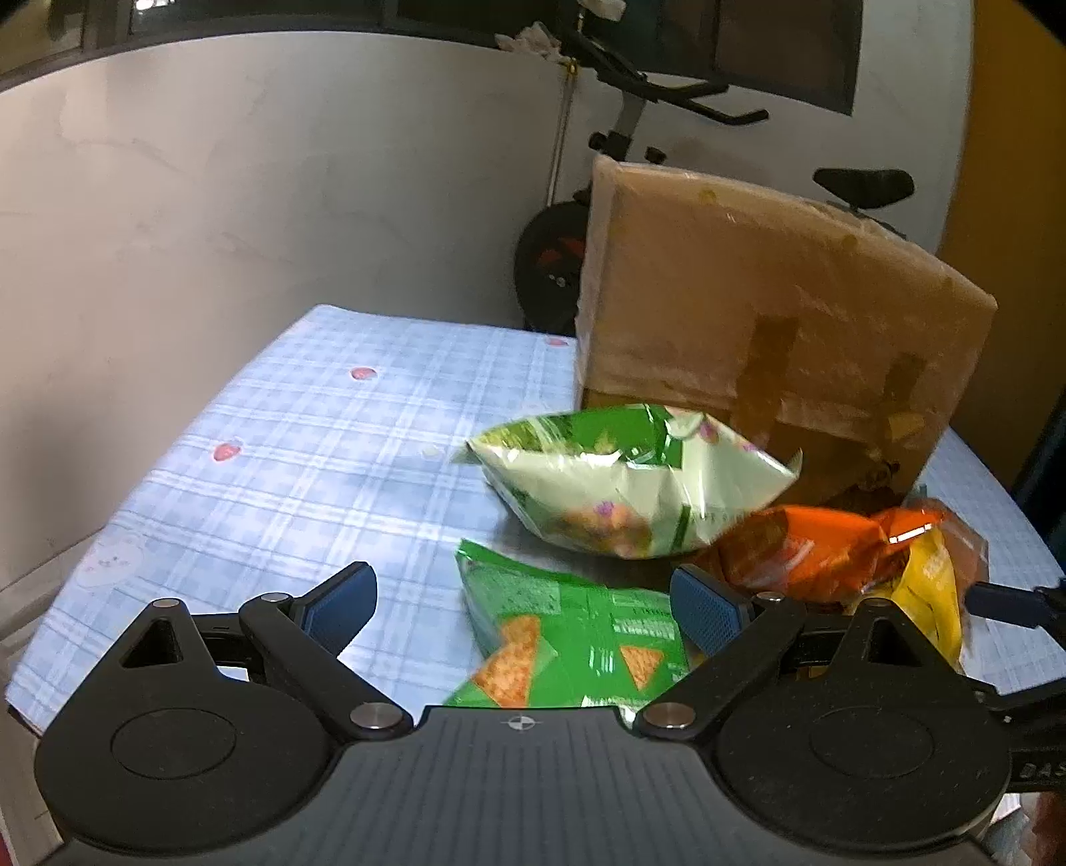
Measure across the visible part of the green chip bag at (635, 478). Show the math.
Actual size ≈ 6.8 cm
Edges: (628, 405), (644, 557)
Apparent size = sqrt((644 - 628)^2 + (557 - 405)^2) = 153 px
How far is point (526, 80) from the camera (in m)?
1.17
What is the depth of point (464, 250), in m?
1.34
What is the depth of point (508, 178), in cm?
132.4
